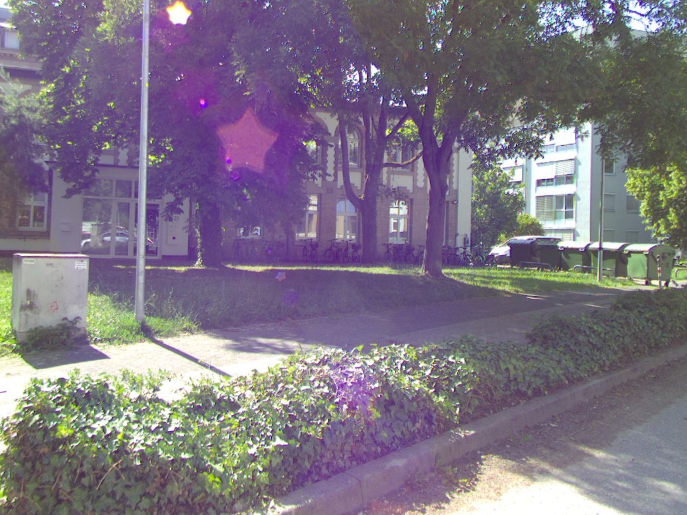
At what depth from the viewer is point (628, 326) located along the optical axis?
7.35 m

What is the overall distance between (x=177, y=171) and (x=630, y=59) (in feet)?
33.4

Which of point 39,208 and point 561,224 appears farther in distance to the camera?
point 561,224

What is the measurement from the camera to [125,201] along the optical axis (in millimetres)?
22993

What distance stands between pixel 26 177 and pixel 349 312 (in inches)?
619

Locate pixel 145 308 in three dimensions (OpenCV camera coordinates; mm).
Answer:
(-2803, 706, 7991)

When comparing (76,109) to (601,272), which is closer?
(76,109)

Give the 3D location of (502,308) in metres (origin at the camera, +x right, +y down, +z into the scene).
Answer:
(2.82, 0.88, 11.18)

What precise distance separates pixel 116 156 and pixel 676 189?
32815 millimetres

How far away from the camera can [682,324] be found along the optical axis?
8791mm

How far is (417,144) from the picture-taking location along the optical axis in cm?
1365

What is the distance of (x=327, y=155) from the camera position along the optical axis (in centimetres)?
2849

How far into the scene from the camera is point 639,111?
30.4 ft

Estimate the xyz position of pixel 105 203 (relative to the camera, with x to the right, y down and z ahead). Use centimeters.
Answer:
(-1050, -227, 2439)

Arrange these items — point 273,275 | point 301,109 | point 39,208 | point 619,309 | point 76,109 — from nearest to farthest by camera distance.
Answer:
point 619,309 < point 273,275 < point 301,109 < point 76,109 < point 39,208

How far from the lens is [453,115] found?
14675mm

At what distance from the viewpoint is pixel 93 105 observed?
15969mm

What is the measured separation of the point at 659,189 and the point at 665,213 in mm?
1514

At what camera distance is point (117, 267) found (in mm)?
16875

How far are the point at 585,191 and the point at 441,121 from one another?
1719 inches

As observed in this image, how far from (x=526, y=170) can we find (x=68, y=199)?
48.4m

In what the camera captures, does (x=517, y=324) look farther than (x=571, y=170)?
No

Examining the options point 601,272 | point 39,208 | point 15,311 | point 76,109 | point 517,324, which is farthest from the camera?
point 39,208
